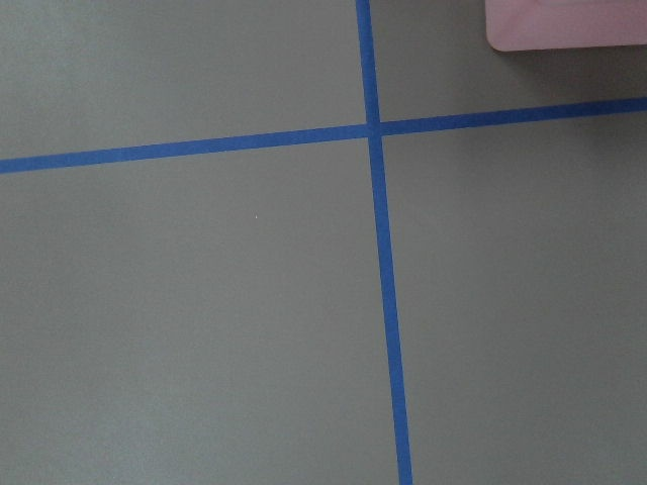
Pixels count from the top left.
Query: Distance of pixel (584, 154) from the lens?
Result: 336 mm
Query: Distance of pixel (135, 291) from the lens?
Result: 349 mm
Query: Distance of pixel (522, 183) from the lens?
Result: 338 mm
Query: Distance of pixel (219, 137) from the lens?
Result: 341 mm
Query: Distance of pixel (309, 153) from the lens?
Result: 340 mm
